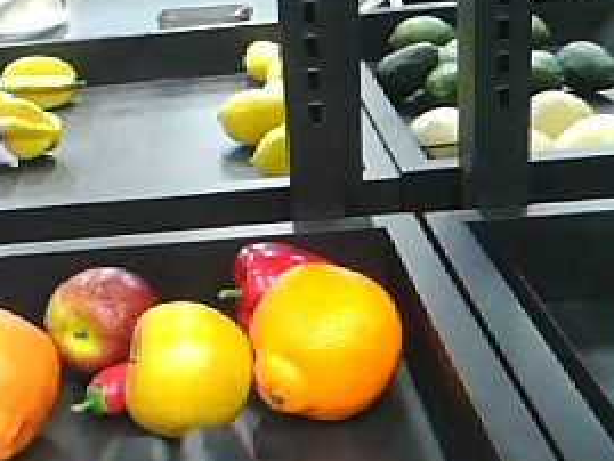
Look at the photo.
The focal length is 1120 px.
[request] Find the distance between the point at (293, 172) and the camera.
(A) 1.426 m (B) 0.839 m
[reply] (B) 0.839 m
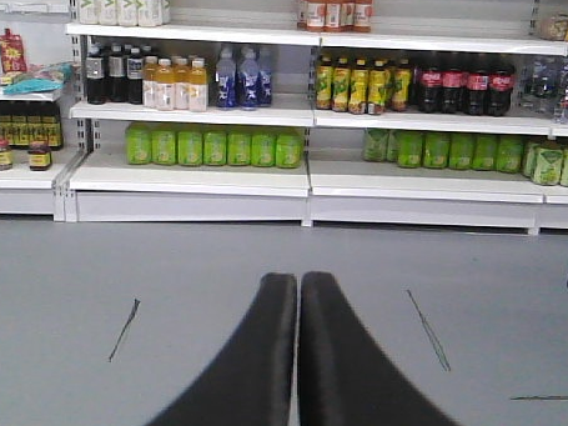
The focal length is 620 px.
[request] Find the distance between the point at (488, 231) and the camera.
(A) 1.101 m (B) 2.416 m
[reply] (B) 2.416 m
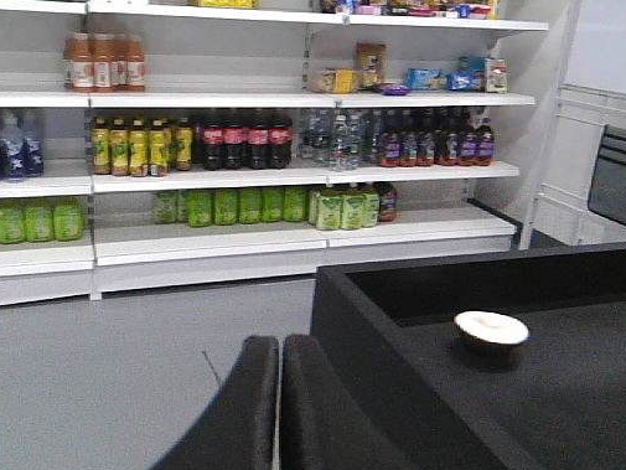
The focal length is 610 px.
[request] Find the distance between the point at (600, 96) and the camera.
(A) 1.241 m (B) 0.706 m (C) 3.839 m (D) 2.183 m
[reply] (D) 2.183 m
